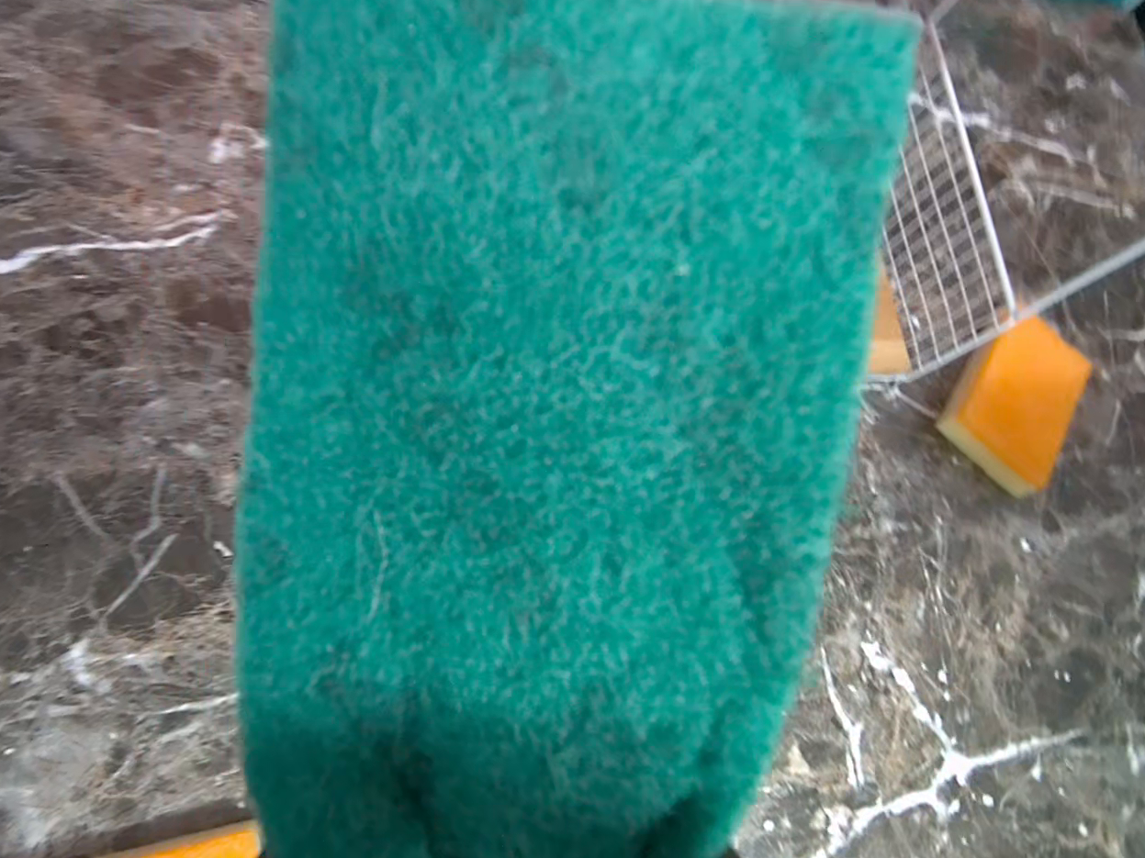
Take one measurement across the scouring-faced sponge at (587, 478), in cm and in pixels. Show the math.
Actual size ~ 6.2 cm
Opposite edges: (245, 438), (840, 509)
Size in pixels = sqrt((840 - 245)**2 + (509 - 438)**2) = 599 px
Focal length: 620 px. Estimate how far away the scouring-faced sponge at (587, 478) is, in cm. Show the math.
Depth = focal length * actual size / size in pixels = 620 * 6.2 / 599 = 6.4 cm
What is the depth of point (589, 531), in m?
0.065
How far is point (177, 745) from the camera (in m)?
0.278
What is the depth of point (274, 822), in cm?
7.1
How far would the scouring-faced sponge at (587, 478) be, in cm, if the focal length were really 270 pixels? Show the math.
Depth = focal length * actual size / size in pixels = 270 * 6.2 / 599 = 2.8 cm
